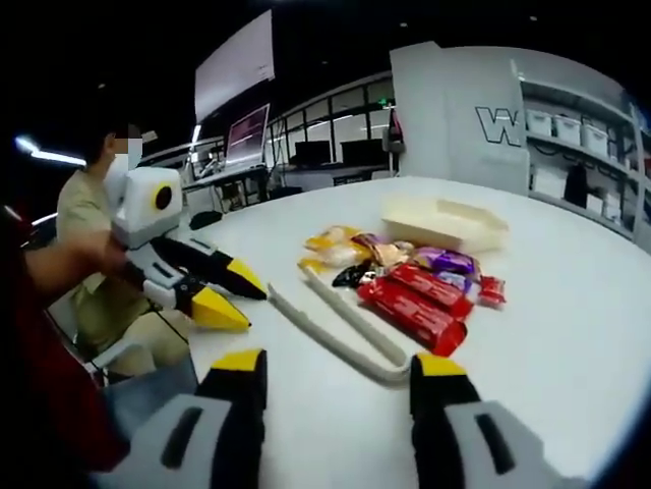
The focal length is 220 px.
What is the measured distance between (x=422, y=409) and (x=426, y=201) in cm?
40.3

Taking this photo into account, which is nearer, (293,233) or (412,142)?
(293,233)

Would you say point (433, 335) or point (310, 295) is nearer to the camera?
point (433, 335)

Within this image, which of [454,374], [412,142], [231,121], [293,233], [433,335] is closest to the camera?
[454,374]

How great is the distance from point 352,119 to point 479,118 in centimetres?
238.0

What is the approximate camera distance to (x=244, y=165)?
0.739m

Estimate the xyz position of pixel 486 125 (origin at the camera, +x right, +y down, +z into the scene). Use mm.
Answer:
(1755, -1534, 1681)

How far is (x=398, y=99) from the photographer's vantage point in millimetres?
2124

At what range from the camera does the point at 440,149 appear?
209.6 centimetres

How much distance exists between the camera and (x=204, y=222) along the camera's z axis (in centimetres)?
49.7

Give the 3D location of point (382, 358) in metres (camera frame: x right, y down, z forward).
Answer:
(0.031, 0.067, 0.129)

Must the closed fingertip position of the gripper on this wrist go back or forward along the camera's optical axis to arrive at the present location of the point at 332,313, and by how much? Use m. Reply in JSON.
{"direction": "forward", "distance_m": 0.047}

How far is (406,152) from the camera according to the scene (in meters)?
2.402

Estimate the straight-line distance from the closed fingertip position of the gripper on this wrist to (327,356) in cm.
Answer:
2.3

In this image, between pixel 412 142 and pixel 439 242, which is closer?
pixel 439 242

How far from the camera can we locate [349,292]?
196 millimetres

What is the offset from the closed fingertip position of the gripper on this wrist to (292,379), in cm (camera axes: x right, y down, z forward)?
(-3.9, 2.2, -1.0)

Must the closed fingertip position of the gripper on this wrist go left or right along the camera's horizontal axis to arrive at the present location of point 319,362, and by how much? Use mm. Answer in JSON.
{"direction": "left", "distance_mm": 23}

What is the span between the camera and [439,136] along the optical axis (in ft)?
6.663

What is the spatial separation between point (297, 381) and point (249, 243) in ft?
0.886

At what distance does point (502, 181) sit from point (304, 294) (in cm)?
272.1

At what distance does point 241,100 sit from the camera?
1.989ft

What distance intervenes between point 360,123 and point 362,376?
4.083m

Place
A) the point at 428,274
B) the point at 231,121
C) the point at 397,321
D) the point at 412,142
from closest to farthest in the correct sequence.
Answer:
the point at 397,321 < the point at 428,274 < the point at 231,121 < the point at 412,142

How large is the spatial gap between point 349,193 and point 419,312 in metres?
0.601

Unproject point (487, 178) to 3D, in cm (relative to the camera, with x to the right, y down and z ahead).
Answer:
(180.3, -93.2, 196.1)

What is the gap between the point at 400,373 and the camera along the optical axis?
109 mm
